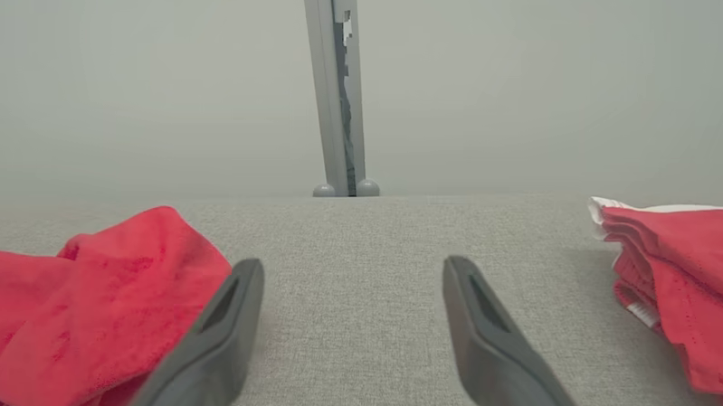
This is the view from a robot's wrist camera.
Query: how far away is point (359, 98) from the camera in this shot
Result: It's 27.5 in away.
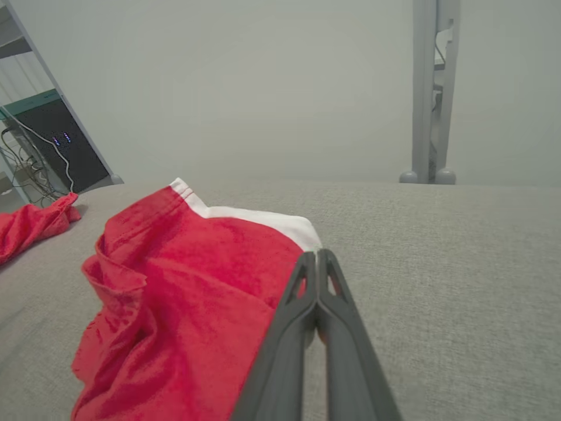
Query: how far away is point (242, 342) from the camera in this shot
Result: It's 5.7 in away.
